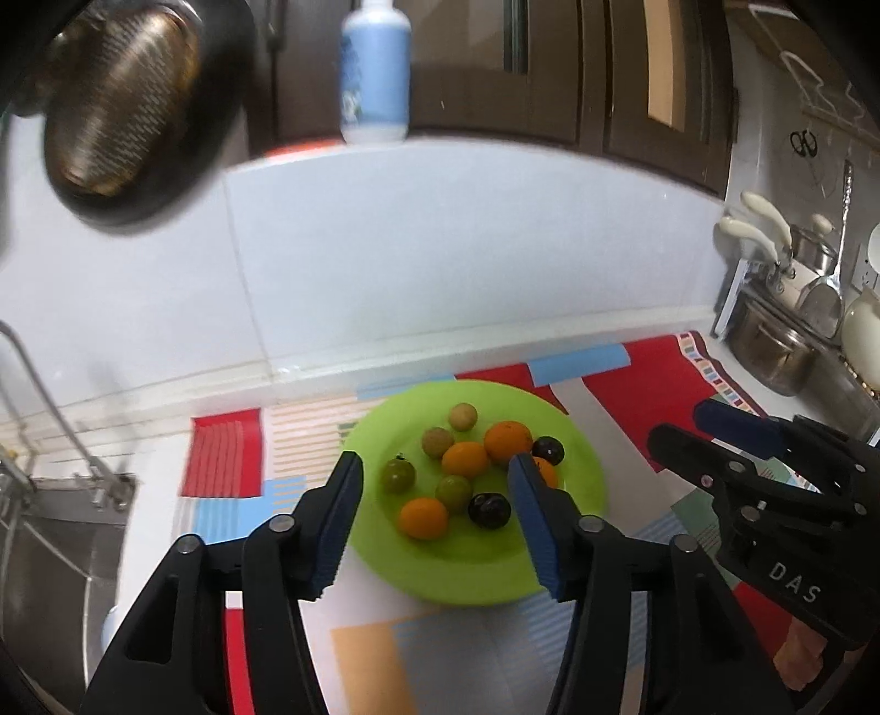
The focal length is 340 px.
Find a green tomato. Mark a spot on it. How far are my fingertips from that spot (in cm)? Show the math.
Where the fingertips would meet: at (435, 461), depth ≈ 13.1 cm
Green tomato: at (454, 490), depth ≈ 23.8 cm
Ahead = object depth - fingertip depth = 23.8 - 13.1 = 10.7 cm
Right of the fingertips ≈ 1.3 cm
Down from the fingertips ≈ 5.1 cm
Distance = √(ahead² + right² + down²) = √(10.7² + 1.3² + 5.1²) = 11.9 cm
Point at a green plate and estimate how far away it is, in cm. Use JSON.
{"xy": [472, 567], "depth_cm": 20.4}
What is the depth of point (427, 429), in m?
0.306
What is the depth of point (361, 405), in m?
0.327
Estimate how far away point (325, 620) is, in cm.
17.5
